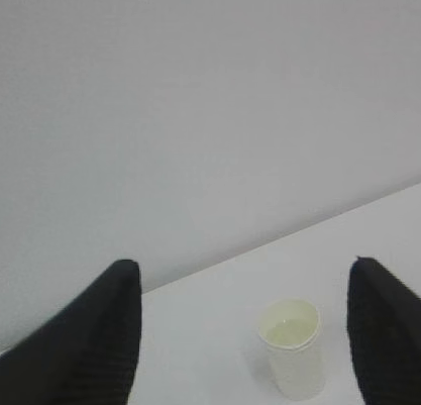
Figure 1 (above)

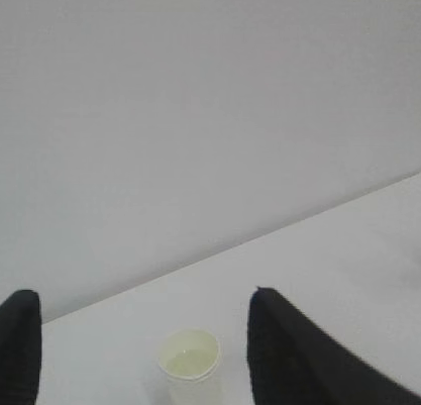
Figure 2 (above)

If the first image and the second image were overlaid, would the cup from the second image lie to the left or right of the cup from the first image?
left
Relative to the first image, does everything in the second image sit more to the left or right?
left
